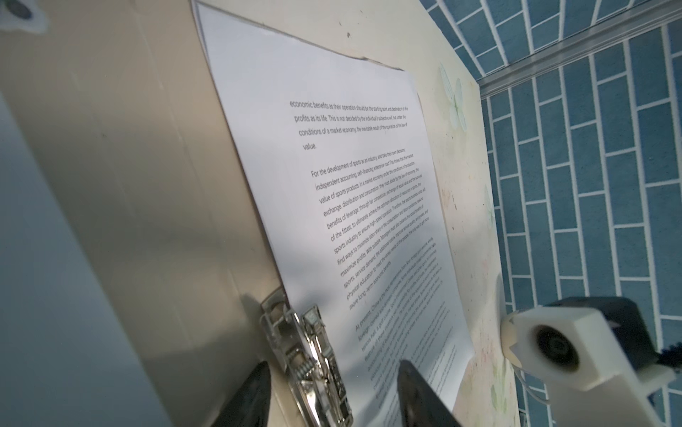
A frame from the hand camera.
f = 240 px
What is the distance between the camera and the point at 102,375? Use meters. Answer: Roughly 0.063 meters.
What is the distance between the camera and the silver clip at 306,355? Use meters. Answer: Roughly 0.109 meters.
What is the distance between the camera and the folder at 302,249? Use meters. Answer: Roughly 0.118 meters.
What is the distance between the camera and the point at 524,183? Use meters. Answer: Roughly 0.538 meters.
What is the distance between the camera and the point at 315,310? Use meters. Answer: Roughly 0.119 meters.
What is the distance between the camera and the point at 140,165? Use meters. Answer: Roughly 0.074 meters.
